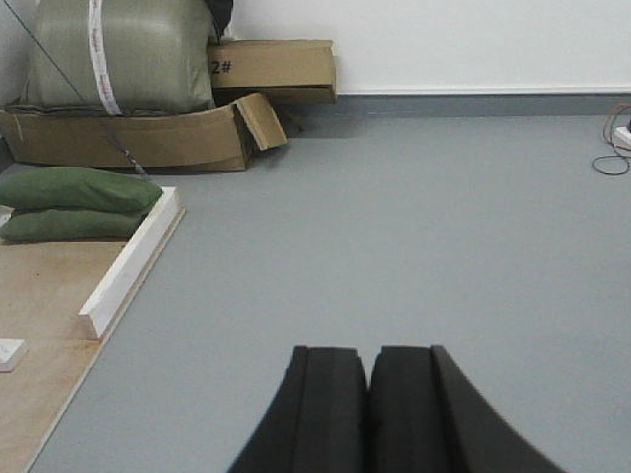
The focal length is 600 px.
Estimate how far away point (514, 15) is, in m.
2.49
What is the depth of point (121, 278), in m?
1.59
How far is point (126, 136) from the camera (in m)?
2.19
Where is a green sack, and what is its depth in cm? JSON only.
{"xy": [42, 189], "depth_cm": 181.0}
